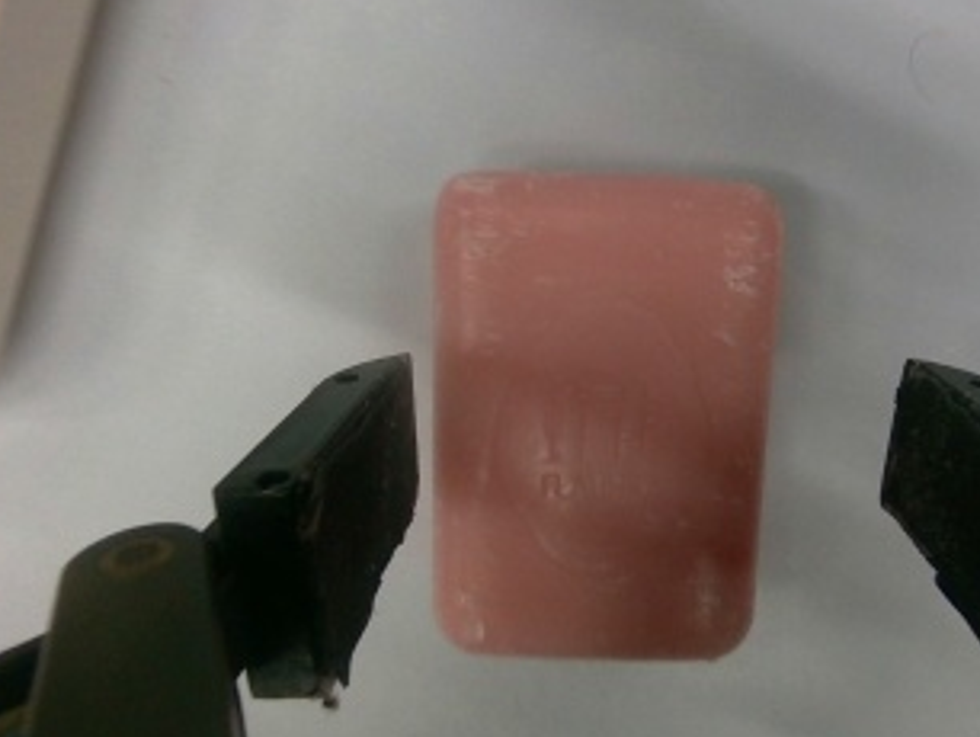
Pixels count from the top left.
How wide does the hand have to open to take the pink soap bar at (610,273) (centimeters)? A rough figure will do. about 5 centimeters
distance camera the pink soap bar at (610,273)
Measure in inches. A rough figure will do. about 4 inches
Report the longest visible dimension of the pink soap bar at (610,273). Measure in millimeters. about 74 millimeters
